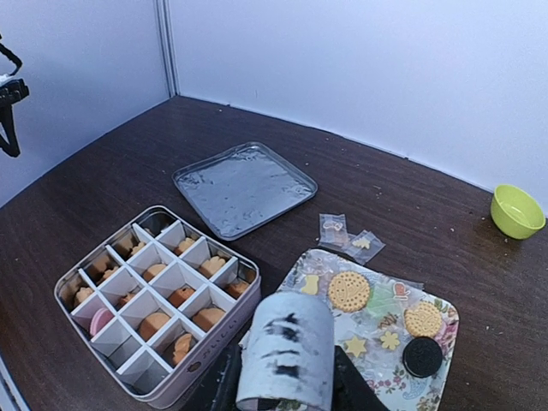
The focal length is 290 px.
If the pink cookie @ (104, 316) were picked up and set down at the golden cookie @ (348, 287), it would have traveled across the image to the right.
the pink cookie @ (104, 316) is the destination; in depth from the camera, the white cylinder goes farther
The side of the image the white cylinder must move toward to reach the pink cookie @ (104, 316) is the left.
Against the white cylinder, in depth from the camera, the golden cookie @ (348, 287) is farther.
